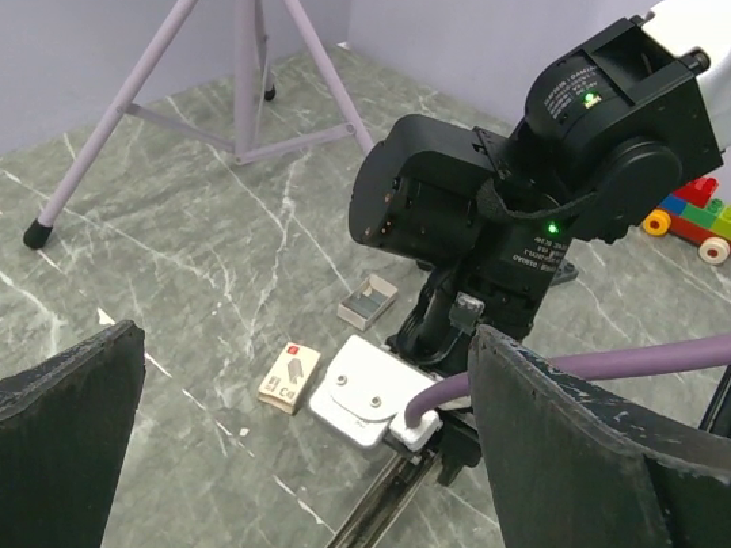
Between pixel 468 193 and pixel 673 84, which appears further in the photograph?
pixel 468 193

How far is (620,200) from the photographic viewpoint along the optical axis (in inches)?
10.67

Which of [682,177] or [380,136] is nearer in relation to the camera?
[682,177]

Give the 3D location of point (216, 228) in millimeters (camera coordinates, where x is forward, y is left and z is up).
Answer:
(587, 152, 46)

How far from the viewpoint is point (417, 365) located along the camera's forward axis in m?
0.336

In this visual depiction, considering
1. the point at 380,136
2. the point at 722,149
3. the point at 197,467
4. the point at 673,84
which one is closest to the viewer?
the point at 673,84

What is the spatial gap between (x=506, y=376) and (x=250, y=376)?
371 millimetres

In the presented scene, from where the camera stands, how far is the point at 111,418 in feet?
0.404

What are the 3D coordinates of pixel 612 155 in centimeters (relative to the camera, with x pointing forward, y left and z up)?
(26.4, -10.9, 5.3)

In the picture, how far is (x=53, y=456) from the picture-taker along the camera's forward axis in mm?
96

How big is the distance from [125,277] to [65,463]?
1.489 feet

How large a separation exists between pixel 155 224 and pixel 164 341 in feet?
0.506

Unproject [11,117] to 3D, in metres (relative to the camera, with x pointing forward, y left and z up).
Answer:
(0.617, 0.391, 0.173)

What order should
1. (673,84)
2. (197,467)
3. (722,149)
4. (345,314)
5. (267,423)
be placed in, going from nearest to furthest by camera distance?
(673,84), (722,149), (197,467), (267,423), (345,314)

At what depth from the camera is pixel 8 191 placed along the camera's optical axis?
0.583 m

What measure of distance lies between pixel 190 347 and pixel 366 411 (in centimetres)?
25.2

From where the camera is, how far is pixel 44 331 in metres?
0.466

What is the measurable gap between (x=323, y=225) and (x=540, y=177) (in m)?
0.348

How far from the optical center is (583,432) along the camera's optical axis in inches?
3.34

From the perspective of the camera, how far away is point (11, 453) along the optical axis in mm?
83

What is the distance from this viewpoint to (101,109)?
2.286 ft

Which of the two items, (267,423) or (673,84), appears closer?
(673,84)

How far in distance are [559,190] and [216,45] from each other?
642 millimetres
